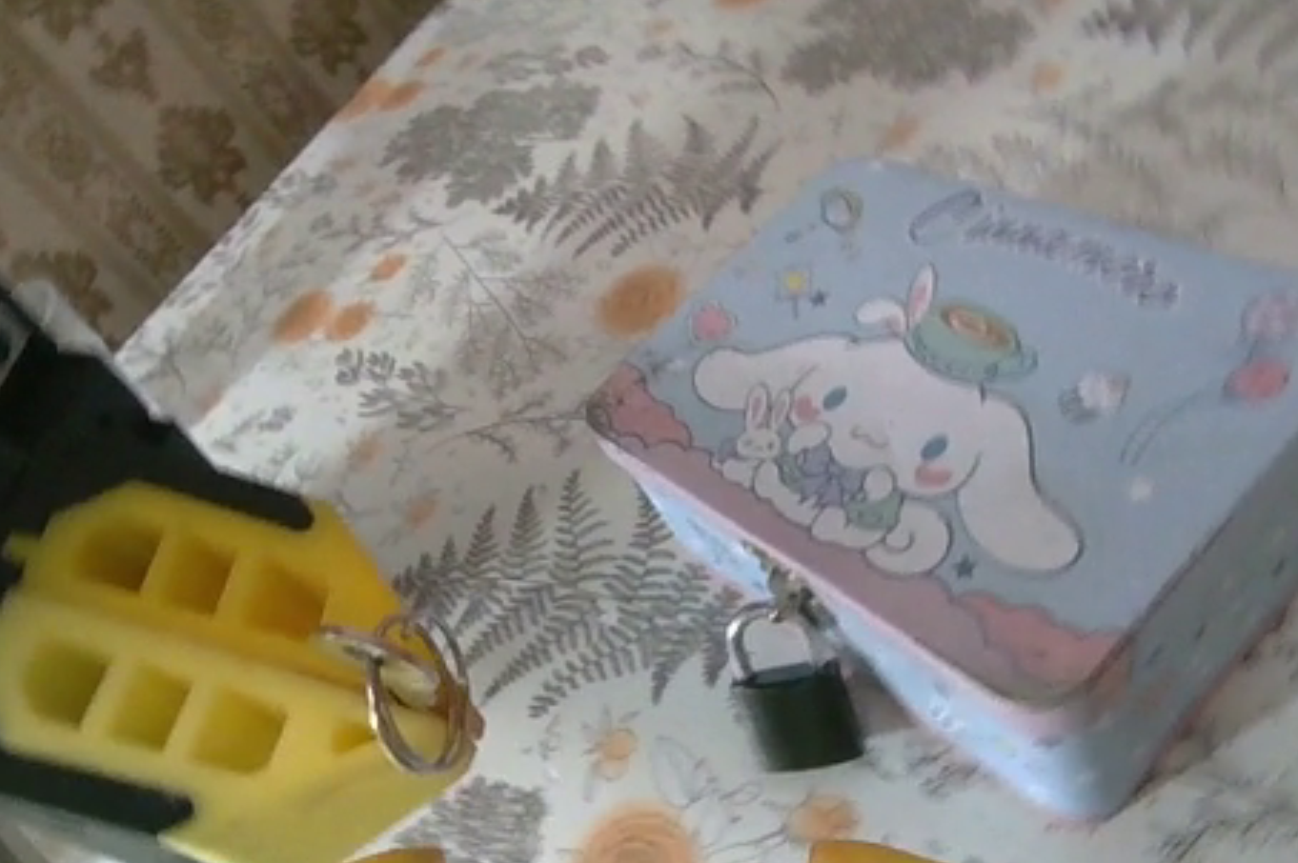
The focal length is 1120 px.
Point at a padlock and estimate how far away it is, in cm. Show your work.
Position in the image: (799, 704)
Edges: (739, 702), (839, 669)
Size in the image = sqrt((839 - 739)^2 + (702 - 669)^2) = 105 px
Real size ≈ 3.0 cm
Distance from the camera = focal length * real size / size in the image = 1120 * 3.0 / 105 = 32.0 cm
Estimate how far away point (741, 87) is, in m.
0.555
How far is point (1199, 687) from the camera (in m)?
0.273
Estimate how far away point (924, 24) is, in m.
0.521
